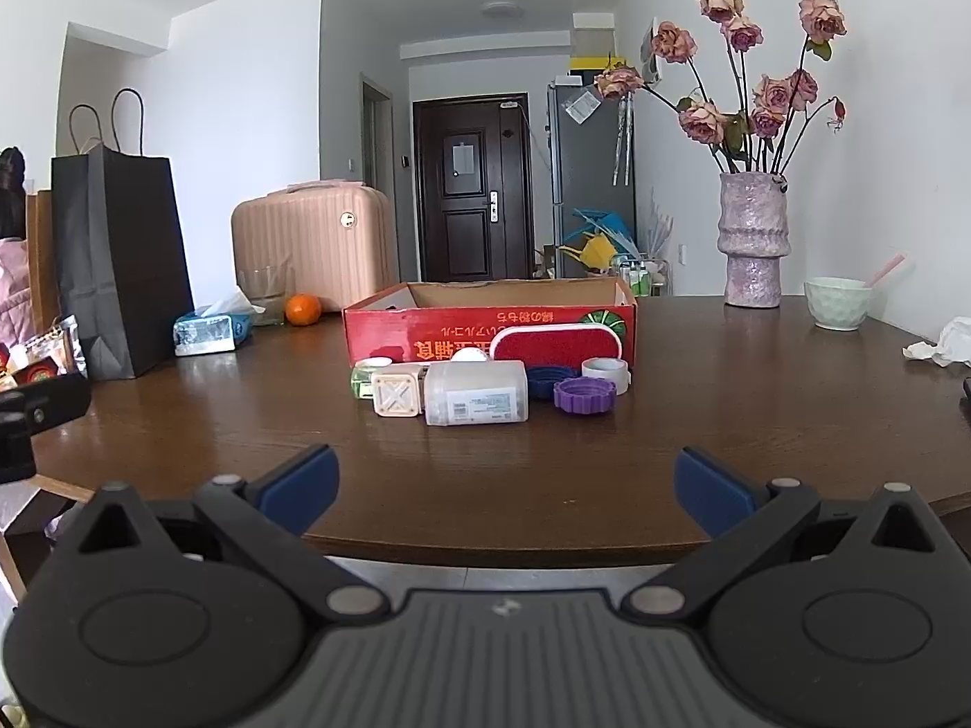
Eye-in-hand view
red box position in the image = column 438, row 331
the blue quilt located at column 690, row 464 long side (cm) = not in the image
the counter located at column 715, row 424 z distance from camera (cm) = 39
